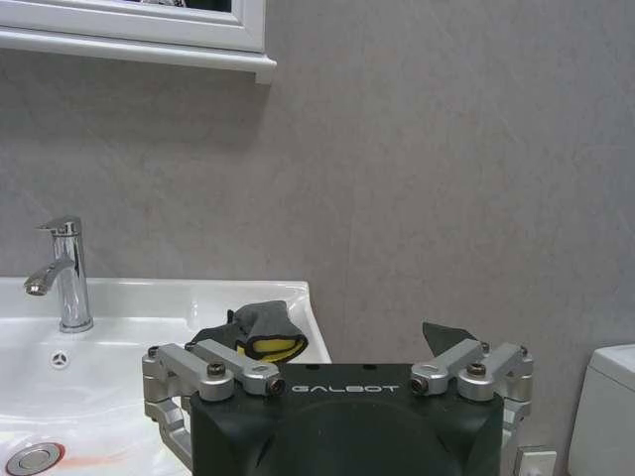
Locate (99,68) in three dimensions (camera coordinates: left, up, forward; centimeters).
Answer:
(35.6, 28.7, 63.7)

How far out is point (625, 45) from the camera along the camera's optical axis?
2.510ft

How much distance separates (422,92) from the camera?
0.73 meters

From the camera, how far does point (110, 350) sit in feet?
2.01

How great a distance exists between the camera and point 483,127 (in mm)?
758

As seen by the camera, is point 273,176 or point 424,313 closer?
point 273,176

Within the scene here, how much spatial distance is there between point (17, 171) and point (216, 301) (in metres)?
0.41

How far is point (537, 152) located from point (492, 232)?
0.19 meters

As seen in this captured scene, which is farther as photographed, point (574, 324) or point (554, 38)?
point (574, 324)

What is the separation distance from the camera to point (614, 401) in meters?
0.83

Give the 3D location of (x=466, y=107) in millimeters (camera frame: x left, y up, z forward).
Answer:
(-299, 259, 745)

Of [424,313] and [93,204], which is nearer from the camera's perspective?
[93,204]

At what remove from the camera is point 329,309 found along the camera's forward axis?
789 mm

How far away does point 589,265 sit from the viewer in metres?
0.85

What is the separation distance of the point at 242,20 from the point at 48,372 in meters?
0.61

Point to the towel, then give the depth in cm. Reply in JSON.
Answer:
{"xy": [254, 334], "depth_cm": 58.1}

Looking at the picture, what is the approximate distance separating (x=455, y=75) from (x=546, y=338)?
62.0cm

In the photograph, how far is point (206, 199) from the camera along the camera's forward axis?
70.7 cm
